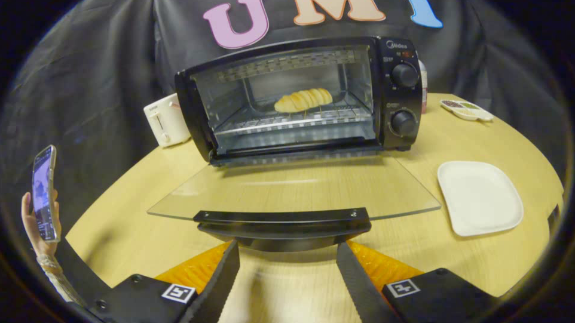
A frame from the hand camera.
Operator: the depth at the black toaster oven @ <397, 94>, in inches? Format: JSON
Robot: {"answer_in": 8.6}
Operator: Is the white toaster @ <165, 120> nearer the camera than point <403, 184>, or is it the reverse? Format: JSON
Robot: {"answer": "point <403, 184>"}
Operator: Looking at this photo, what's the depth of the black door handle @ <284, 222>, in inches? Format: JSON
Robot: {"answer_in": 4.8}
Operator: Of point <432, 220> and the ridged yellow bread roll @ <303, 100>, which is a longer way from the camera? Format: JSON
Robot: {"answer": "ridged yellow bread roll @ <303, 100>"}
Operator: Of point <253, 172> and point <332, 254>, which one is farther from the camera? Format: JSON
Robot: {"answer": "point <253, 172>"}
